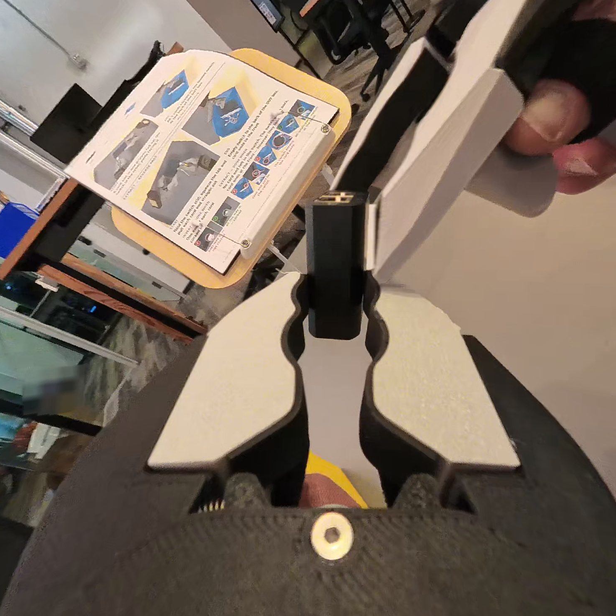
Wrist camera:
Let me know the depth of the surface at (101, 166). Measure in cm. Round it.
56cm.
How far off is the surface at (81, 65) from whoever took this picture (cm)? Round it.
367cm.
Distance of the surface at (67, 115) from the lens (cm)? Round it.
155cm.
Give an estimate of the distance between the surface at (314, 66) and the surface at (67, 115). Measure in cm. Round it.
432cm.
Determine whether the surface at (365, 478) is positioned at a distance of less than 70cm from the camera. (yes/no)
Yes.
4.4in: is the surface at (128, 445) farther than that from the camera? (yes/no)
No.
